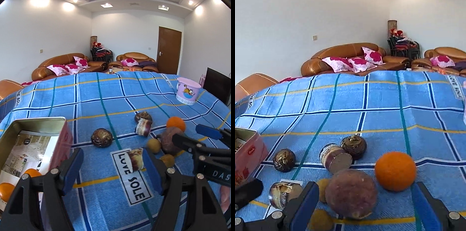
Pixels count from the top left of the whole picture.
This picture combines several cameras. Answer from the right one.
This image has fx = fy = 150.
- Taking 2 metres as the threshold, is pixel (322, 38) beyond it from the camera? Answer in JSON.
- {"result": true}
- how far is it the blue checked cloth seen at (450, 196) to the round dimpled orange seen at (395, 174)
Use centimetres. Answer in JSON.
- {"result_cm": 7.0}
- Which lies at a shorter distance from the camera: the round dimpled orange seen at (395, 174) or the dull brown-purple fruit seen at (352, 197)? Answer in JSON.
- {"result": "dull brown-purple fruit"}
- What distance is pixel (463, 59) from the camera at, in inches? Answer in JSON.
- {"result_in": 102.1}
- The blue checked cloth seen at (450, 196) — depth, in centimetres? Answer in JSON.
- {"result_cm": 12.3}
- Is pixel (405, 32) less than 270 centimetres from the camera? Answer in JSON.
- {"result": false}
